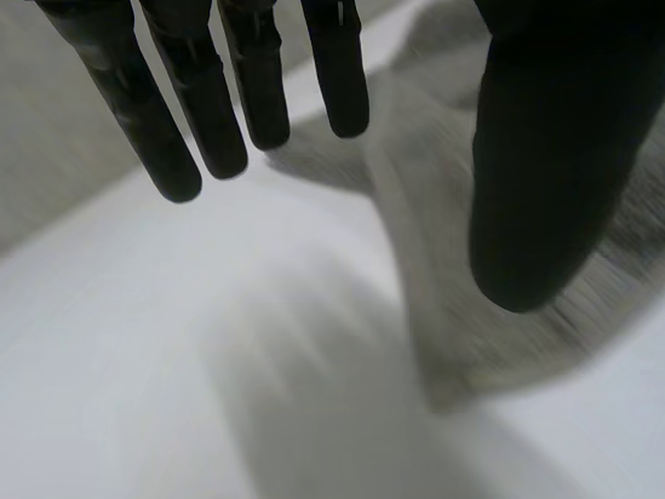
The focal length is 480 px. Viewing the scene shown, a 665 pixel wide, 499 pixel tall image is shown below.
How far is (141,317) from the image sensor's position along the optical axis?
33.6 centimetres

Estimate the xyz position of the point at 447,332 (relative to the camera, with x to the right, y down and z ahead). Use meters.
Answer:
(0.050, 0.036, 0.207)

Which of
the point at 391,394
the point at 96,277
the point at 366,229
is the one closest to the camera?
the point at 391,394

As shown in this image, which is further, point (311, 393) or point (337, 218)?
point (337, 218)

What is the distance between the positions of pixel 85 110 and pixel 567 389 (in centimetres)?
65.0

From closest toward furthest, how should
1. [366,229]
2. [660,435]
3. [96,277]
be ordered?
[660,435] → [366,229] → [96,277]

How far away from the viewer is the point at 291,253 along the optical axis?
0.314m

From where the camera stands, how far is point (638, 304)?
0.579 ft

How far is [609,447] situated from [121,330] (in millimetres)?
302

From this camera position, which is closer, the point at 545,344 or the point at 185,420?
the point at 545,344

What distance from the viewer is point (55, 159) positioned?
0.621 m

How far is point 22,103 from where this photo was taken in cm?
58.3

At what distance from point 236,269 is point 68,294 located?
20.4 cm

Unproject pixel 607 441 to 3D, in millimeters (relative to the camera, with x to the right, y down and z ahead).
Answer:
(86, 60, 148)

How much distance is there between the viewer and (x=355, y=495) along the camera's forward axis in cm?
17.0

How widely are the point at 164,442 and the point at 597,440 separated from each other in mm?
189

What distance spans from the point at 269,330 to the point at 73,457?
125 mm

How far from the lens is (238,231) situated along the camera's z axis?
37.3 cm

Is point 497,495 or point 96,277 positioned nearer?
point 497,495

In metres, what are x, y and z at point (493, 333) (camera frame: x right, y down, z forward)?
(0.066, 0.035, 0.196)

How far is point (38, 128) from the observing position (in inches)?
23.64

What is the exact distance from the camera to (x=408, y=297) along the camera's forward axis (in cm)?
23.3

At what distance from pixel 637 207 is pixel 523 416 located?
0.111 m
